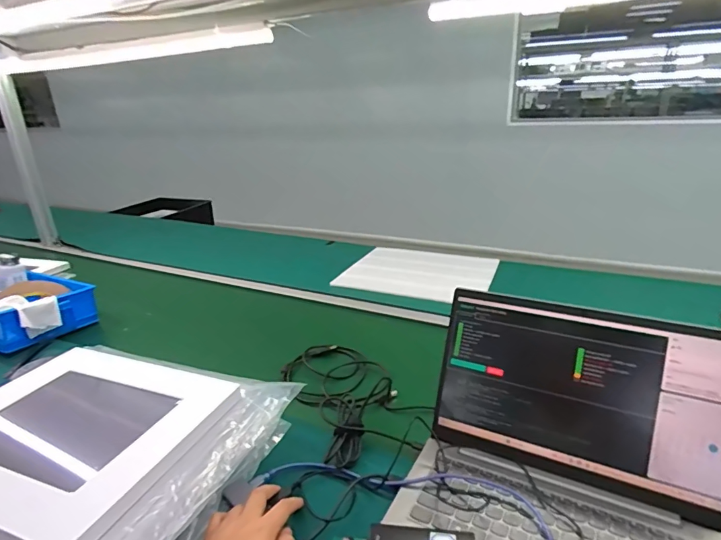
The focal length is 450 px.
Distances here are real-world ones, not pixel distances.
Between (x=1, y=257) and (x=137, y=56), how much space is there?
769 millimetres

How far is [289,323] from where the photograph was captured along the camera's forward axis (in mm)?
1143

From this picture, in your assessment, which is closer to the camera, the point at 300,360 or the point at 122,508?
the point at 122,508

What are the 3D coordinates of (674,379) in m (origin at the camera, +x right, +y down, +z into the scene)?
(0.342, 0.120, 0.488)

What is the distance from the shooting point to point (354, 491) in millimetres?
531

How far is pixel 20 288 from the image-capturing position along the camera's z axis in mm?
1092

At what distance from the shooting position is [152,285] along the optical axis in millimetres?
1362

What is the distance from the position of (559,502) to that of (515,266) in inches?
32.41

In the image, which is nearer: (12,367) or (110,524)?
(110,524)

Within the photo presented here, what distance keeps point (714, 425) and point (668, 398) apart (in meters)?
0.046

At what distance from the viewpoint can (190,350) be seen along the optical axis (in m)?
1.137

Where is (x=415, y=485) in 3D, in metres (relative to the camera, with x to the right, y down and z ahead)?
(0.064, 0.254, 0.526)

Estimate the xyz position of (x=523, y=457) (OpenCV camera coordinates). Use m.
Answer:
(0.201, 0.231, 0.552)

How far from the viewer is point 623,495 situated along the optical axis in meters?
0.504

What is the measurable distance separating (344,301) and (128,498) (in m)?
0.715

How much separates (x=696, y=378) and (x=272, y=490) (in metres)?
0.487

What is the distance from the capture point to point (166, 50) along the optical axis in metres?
1.391

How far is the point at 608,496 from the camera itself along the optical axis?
1.656ft

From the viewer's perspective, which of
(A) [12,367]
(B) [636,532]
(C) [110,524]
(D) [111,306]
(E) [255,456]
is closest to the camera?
(C) [110,524]

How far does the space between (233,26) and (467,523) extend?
934 millimetres

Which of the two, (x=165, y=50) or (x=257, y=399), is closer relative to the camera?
(x=257, y=399)

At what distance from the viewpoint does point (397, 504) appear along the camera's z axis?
506 mm

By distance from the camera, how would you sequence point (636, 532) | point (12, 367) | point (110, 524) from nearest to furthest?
point (110, 524) → point (636, 532) → point (12, 367)
